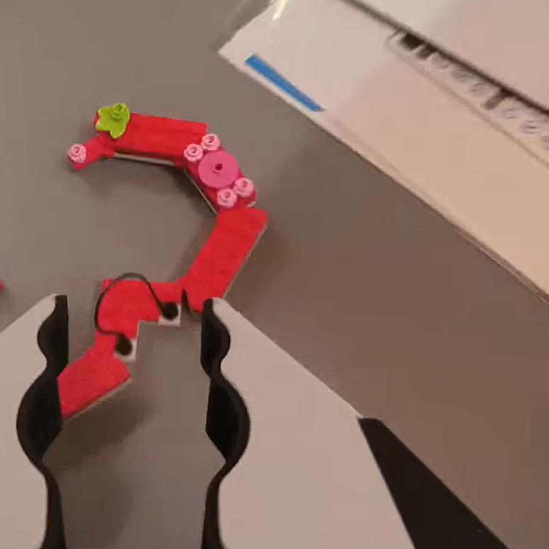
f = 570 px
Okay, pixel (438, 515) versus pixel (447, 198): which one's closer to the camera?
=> pixel (438, 515)
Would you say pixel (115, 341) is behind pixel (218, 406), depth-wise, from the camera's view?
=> yep
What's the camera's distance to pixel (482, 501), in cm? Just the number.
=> 21.2
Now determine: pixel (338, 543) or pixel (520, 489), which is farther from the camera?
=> pixel (520, 489)
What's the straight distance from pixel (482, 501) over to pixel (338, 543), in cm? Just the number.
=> 15.9
